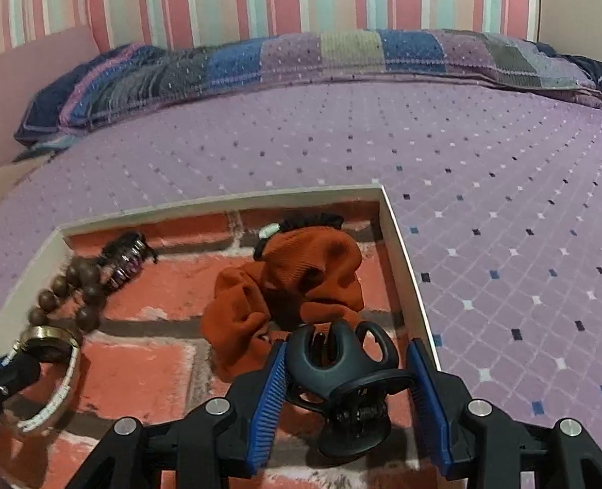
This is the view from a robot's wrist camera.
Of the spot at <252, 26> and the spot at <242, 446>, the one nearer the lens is the spot at <242, 446>.
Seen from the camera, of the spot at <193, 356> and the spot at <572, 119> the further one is the spot at <572, 119>.
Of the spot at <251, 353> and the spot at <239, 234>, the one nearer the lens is the spot at <251, 353>.
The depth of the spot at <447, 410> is 66 millimeters.
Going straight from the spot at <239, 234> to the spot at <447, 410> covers 222 millimeters.
